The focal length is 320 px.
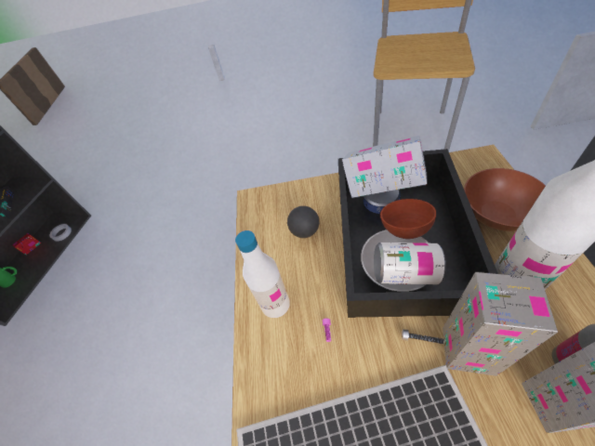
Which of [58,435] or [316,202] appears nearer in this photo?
[316,202]

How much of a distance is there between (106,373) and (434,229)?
1.321 meters

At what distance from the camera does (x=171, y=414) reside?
44.11 inches

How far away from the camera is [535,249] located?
0.487 meters

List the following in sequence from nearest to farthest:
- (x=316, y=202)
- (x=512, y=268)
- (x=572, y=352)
(x=572, y=352) → (x=512, y=268) → (x=316, y=202)

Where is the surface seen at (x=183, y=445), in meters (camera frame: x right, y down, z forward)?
(-0.380, 0.743, 1.057)

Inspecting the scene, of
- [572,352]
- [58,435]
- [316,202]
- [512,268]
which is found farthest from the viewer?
[58,435]

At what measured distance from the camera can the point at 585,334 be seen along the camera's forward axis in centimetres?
44.9

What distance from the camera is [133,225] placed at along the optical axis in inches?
68.47

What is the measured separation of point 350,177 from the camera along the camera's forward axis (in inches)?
27.64

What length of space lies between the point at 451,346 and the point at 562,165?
5.182 ft

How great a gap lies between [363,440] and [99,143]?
2.575 meters

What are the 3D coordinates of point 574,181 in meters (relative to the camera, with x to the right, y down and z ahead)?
(0.358, -0.054, 0.410)

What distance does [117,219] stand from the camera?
1.785 metres

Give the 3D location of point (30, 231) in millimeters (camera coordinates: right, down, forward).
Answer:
(-1492, 49, 1767)

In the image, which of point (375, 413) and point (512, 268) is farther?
point (512, 268)

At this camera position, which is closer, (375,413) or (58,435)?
(375,413)

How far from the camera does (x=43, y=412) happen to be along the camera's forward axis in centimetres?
118.9

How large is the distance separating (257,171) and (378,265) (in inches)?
55.64

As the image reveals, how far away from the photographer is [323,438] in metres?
0.485

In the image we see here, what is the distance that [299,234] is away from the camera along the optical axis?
0.703 m

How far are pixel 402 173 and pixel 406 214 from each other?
89mm

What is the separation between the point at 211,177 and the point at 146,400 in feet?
3.897
